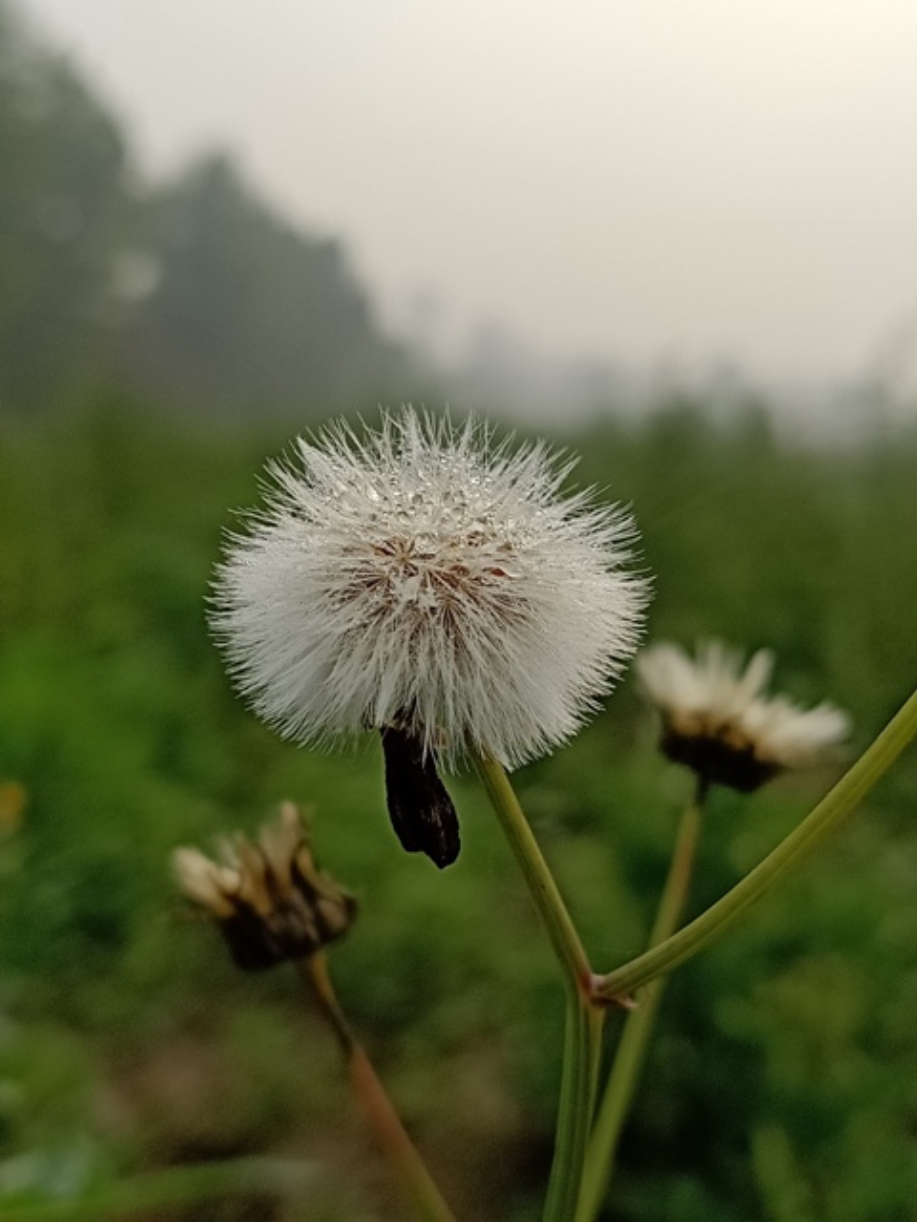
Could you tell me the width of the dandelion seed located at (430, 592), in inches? About 1.1 inches.
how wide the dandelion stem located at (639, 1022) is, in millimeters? About 2 millimeters.
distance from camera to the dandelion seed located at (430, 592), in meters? About 0.120 meters.
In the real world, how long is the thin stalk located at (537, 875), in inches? About 0.6 inches.
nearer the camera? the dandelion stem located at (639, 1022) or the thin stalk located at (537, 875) The thin stalk.
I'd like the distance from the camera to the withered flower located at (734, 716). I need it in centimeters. About 16.5 centimeters.
